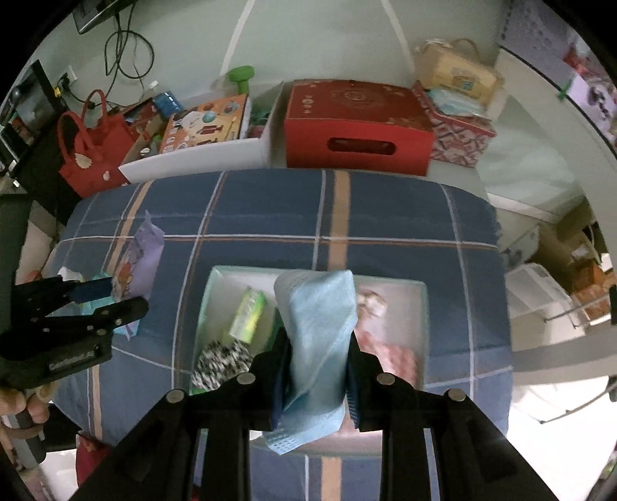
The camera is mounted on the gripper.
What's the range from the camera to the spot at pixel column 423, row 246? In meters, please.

About 0.340 m

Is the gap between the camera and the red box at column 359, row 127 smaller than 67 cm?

Yes

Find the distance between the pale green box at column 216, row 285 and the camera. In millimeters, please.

About 323 mm

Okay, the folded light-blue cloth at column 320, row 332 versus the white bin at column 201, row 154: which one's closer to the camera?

The folded light-blue cloth

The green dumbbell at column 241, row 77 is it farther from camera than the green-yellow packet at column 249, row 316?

Yes

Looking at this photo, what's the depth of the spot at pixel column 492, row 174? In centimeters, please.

About 73.0 cm

